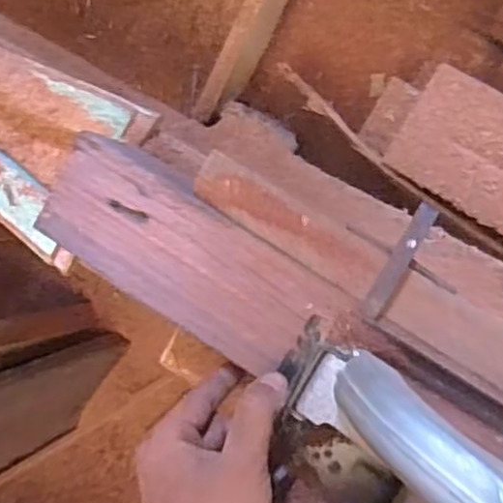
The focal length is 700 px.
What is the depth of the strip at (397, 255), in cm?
42.5
